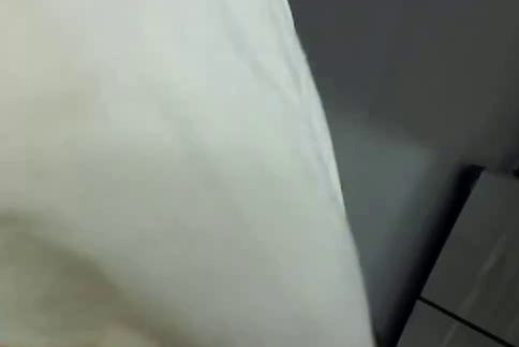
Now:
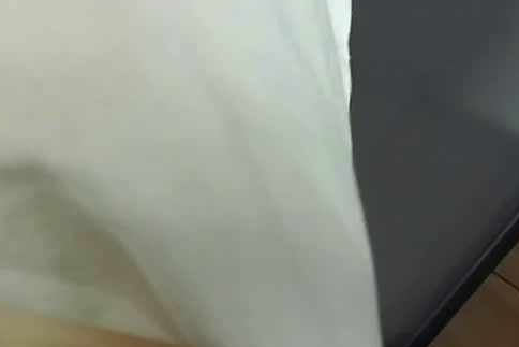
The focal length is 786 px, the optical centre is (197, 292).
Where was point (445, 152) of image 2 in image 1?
out of view
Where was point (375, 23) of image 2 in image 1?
out of view
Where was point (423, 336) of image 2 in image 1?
out of view
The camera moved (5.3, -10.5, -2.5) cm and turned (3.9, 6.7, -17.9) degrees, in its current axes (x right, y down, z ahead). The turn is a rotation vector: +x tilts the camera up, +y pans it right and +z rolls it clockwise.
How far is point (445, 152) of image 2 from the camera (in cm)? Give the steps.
Same point in image 1: out of view, so can't triangulate
Estimated depth ≈ 189.7 cm
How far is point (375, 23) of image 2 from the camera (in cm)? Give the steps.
Same point in image 1: out of view, so can't triangulate
Estimated depth ≈ 154.7 cm
